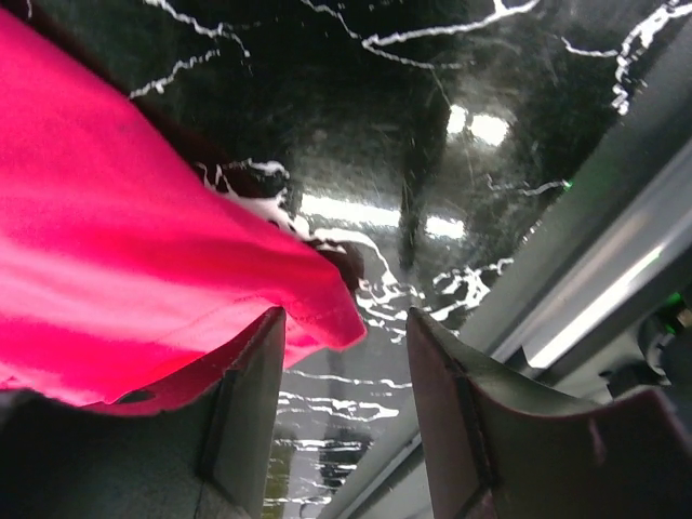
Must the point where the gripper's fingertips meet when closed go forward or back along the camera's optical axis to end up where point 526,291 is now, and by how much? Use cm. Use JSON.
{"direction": "forward", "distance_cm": 3.1}

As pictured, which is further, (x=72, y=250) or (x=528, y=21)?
(x=72, y=250)

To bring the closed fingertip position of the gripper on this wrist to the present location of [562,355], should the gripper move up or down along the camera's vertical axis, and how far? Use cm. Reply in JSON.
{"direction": "down", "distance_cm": 2.2}

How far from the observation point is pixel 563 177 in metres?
0.120

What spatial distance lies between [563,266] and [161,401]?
0.514 feet

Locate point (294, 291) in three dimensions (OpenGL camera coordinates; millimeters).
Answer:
(-19, -9, -145)

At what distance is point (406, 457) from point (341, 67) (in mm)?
296

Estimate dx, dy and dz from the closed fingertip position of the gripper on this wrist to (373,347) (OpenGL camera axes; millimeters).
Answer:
(12, -18, -40)

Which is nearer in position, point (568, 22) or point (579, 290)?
point (568, 22)

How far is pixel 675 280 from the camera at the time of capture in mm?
147

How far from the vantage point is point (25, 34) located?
0.300 ft

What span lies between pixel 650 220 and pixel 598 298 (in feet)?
0.119

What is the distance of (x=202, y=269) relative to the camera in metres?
0.139

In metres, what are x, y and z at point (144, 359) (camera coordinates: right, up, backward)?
(-0.088, -0.041, -0.180)

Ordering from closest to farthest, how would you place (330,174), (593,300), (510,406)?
(510,406)
(330,174)
(593,300)

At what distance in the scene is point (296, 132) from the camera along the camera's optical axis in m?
0.110

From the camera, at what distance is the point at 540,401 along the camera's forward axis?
7.0 centimetres

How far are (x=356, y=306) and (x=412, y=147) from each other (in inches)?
2.87

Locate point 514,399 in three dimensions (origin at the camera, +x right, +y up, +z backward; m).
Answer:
(0.028, -0.023, -0.073)

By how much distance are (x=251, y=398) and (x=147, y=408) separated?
1.29 inches

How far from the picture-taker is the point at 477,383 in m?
0.083

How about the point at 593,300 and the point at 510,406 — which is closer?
the point at 510,406

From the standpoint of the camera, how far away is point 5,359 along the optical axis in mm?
163

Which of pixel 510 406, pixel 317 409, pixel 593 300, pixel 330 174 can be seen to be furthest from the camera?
pixel 317 409

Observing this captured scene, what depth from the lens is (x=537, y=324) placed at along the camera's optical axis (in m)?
0.192

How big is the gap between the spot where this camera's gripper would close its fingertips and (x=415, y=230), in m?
0.040

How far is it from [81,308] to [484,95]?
0.156 m
